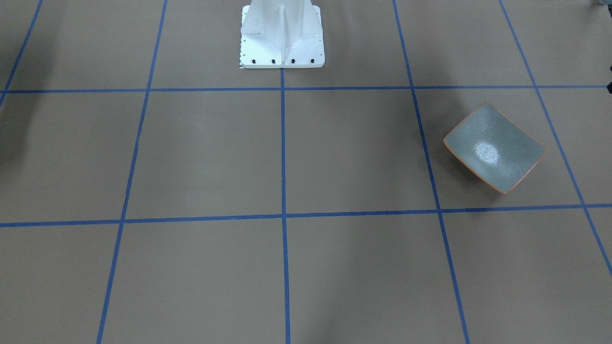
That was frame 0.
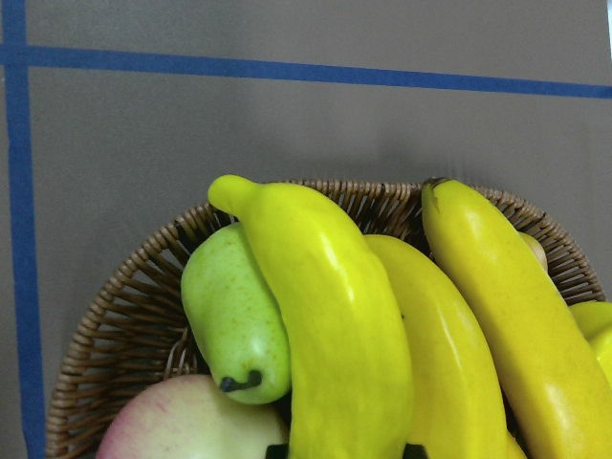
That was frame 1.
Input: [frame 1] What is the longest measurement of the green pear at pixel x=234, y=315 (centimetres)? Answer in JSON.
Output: {"answer_cm": 6.7}
